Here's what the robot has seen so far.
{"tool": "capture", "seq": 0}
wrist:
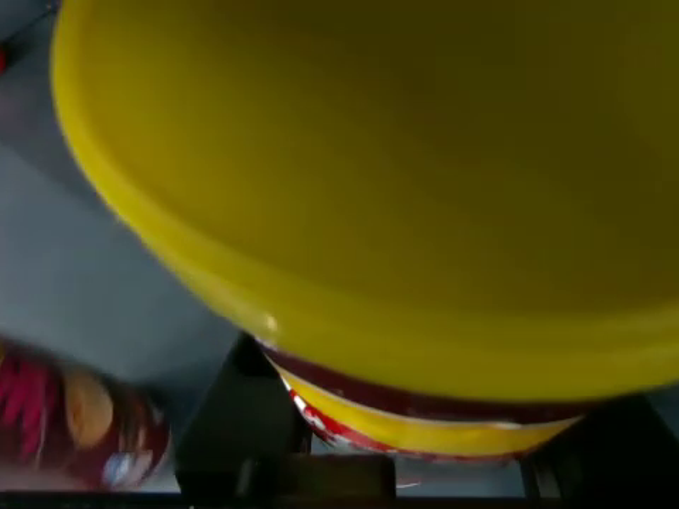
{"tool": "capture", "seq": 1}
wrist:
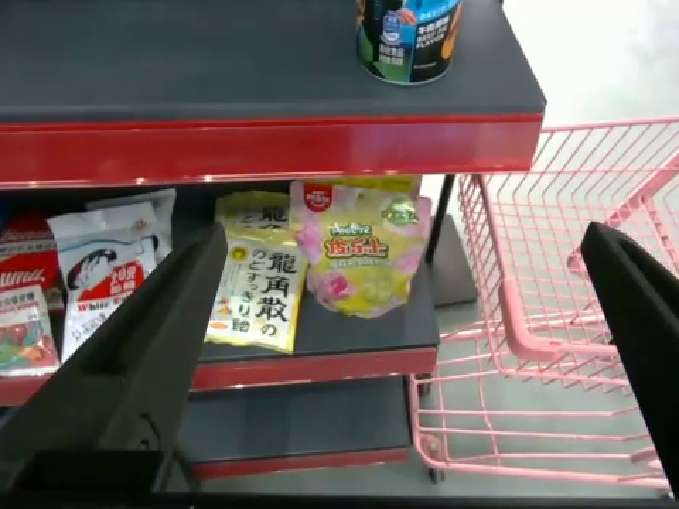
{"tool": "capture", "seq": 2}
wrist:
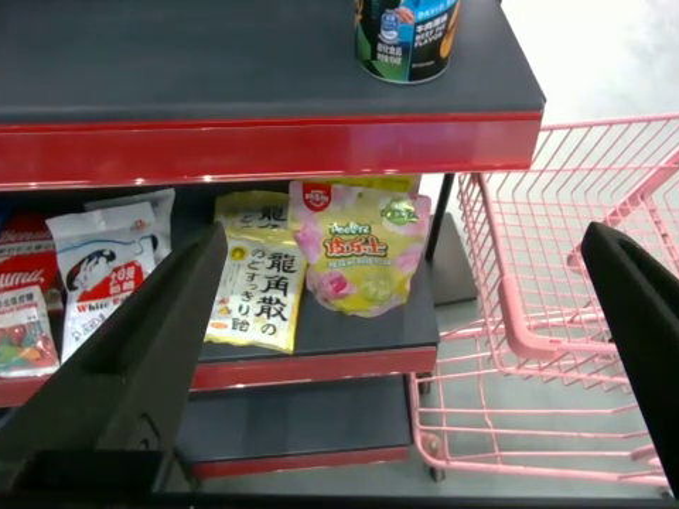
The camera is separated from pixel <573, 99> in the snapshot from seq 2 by 1733mm.
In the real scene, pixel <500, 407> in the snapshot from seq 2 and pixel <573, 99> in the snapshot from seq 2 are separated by 1282mm, point to point.
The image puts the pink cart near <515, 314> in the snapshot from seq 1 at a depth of 438mm.
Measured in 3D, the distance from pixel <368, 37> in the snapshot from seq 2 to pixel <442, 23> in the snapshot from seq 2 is 46mm.
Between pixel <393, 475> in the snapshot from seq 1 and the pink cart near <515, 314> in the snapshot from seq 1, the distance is 725mm.
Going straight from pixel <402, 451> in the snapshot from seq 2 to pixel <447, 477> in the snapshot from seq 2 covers 146mm.
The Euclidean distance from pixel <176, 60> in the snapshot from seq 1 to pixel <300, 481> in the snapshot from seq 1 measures 936mm.
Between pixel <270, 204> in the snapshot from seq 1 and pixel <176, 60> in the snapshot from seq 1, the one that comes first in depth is pixel <176, 60> in the snapshot from seq 1.
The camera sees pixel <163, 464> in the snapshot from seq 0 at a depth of 272mm.
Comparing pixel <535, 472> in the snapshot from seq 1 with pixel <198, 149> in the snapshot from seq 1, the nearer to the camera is pixel <198, 149> in the snapshot from seq 1.
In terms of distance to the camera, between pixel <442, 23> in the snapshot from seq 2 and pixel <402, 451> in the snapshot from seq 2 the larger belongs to pixel <402, 451> in the snapshot from seq 2.
